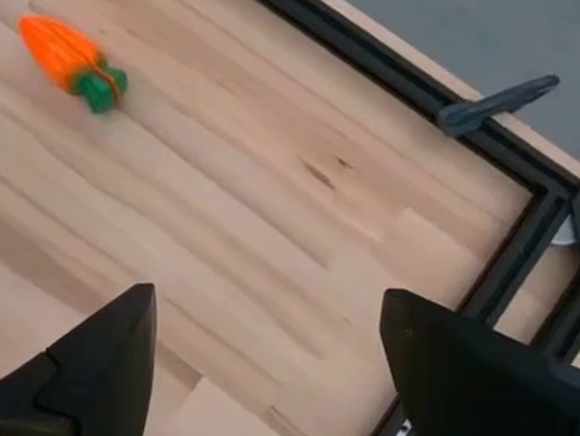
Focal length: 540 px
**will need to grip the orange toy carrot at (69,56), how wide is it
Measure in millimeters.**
39mm.

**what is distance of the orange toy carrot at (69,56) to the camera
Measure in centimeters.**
37.2cm.

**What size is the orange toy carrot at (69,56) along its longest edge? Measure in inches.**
3.6in.

